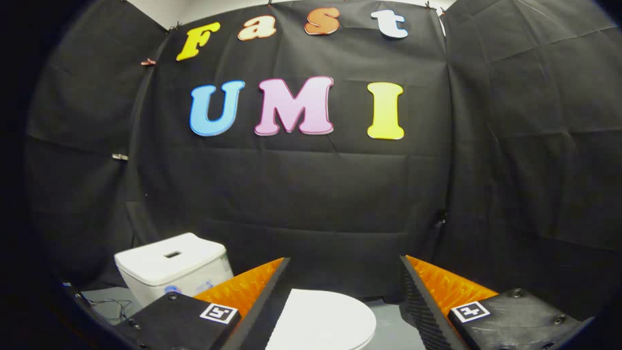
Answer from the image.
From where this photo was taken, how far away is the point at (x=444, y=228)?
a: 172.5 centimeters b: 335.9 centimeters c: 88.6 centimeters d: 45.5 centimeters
c
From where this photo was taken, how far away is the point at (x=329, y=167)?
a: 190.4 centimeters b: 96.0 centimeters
b
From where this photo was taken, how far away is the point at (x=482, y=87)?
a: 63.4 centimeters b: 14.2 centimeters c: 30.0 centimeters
a
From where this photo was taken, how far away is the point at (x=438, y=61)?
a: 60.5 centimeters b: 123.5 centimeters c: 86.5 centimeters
c
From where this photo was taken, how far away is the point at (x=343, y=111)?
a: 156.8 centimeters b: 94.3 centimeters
b
